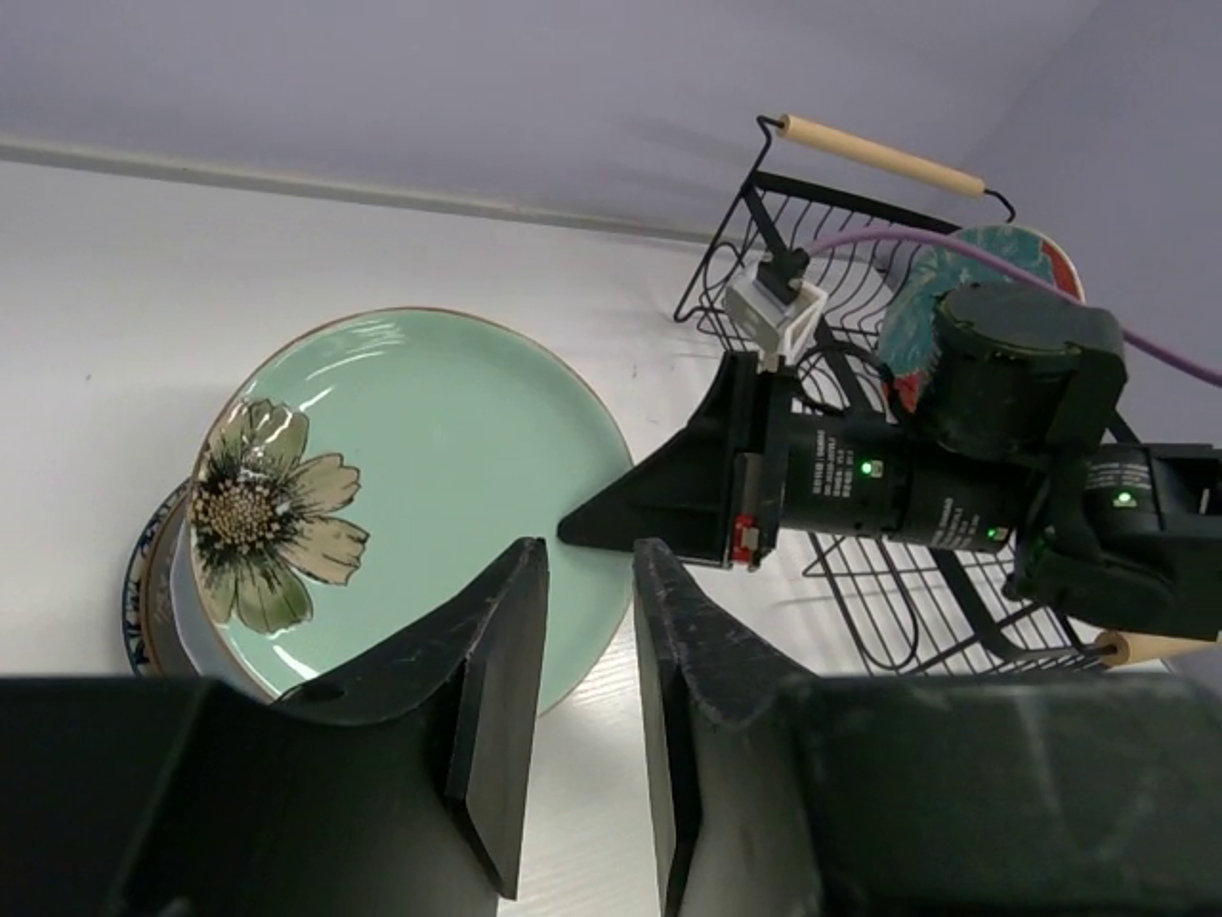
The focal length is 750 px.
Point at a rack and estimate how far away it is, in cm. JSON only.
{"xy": [927, 612], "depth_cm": 61.3}
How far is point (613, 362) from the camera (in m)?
0.63
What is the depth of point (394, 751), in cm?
5.5
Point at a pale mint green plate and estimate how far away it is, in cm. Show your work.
Position in the image: (409, 440)
Endpoints: (192, 493), (564, 514)
Size in the image = √((564 - 192)² + (514 - 493)²) = 373 px
True size ≈ 16.4 cm
Depth = focal length × true size / size in the image = 750 × 16.4 / 373 = 33.0 cm
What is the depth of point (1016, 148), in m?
0.85
